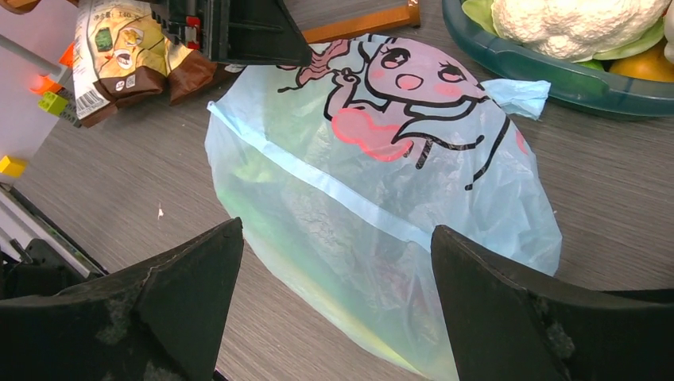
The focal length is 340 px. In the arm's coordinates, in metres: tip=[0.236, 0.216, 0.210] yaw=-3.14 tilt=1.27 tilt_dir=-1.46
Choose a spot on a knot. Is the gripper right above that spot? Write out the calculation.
Knot: pixel (517, 94)
Where the gripper would land: (382, 265)
Error right in the picture ~ 0.104 m
Error up in the picture ~ 0.117 m
Picture right, in the arm's axes = (cos(yaw), sin(yaw)) = (cos(-3.14), sin(-3.14)) = (-1.000, -0.002)
Picture up, in the arm's axes = (-sin(yaw), cos(yaw)) = (0.002, -1.000)
Move = error right * picture right + error up * picture up = 0.104 * (-1.000, -0.002) + 0.117 * (0.002, -1.000) = (-0.104, -0.117) m
Goal = tip + move = (0.236, 0.216) + (-0.104, -0.117) = (0.132, 0.099) m
Length of the move = sqrt((-0.104)**2 + (-0.117)**2) = 0.157 m
Lined up (within 0.02 m)? 0.157 >= 0.02, so no
